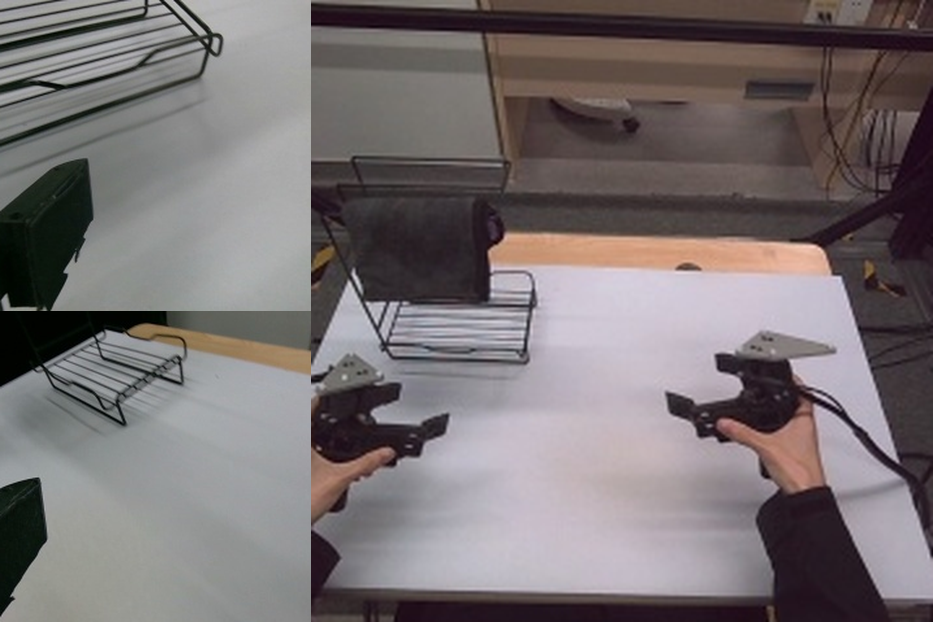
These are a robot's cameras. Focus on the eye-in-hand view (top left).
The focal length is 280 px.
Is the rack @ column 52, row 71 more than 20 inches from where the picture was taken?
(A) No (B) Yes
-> (A)
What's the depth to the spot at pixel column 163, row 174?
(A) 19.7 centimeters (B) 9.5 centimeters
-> (A)
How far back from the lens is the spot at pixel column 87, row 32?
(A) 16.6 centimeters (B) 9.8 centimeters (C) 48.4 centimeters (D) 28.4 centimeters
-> (D)
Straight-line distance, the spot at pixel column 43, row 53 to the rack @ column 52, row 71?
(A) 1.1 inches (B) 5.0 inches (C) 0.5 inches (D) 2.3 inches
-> (A)
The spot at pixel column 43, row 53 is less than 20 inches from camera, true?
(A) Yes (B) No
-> (A)
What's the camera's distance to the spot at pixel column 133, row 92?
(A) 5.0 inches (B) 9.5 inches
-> (B)
